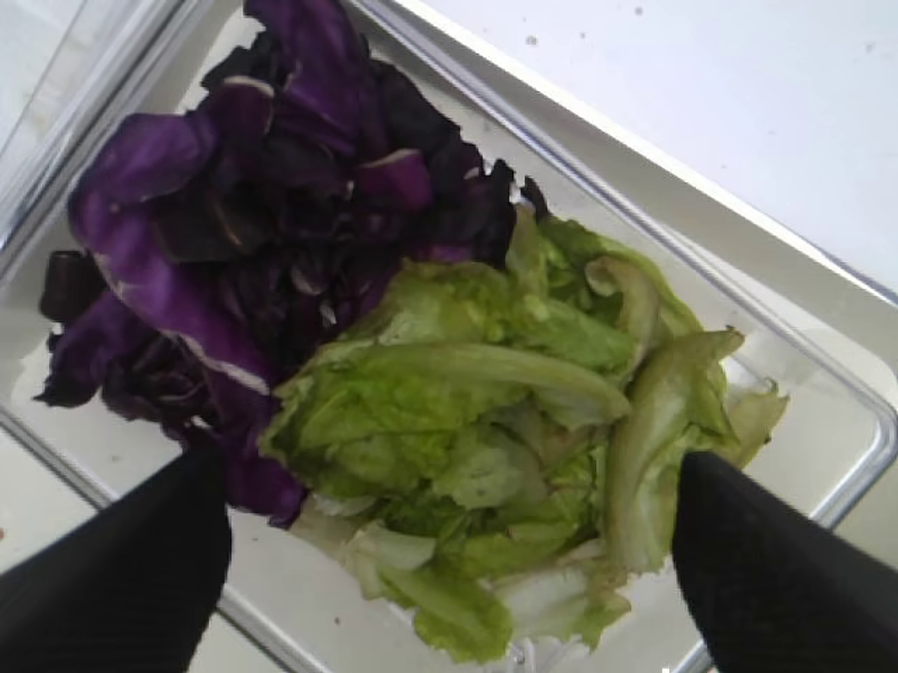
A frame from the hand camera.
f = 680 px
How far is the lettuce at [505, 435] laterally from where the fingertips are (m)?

right: 0.014 m

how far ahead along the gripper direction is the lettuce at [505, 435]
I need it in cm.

about 5.7 cm

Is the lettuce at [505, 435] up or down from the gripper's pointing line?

down

